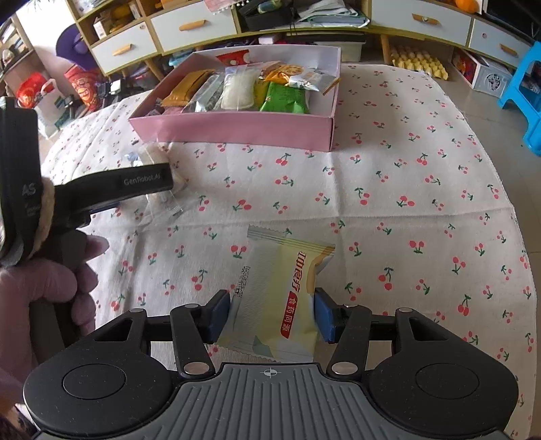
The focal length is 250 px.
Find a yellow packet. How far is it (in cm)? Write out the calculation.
Location: (280, 298)
Opposite edges: (264, 357), (292, 238)
Size in the image = √((292 − 264)² + (357 − 238)²) = 122 px
Physical size ≈ 6.2 cm
Depth = focal length × physical size / size in the image = 250 × 6.2 / 122 = 12.7 cm
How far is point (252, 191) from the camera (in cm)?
23.2
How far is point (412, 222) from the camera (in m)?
0.192
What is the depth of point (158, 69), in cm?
97.4
